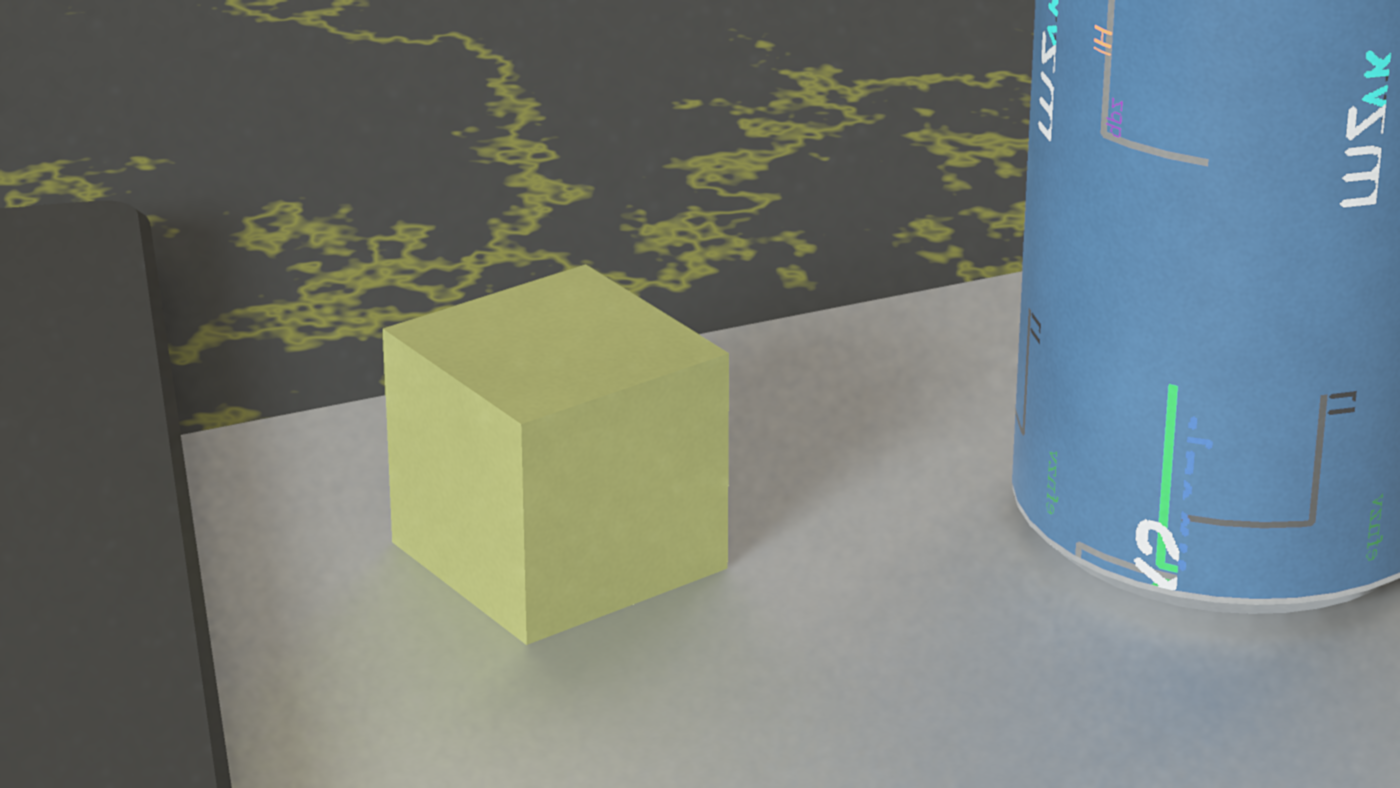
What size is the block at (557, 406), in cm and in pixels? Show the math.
Real size ~ 5.4 cm
Edge pixels: (552, 275), (568, 628)
Apparent size = sqrt((568 - 552)**2 + (628 - 275)**2) = 353 px
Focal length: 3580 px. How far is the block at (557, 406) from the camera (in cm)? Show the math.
Distance from the camera = focal length * real size / apparent size = 3580 * 5.4 / 353 = 54.8 cm
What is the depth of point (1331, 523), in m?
0.507
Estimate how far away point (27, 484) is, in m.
0.525
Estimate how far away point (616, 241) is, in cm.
62.7
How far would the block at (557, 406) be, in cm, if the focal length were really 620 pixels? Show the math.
Distance from the camera = focal length * real size / apparent size = 620 * 5.4 / 353 = 9.5 cm
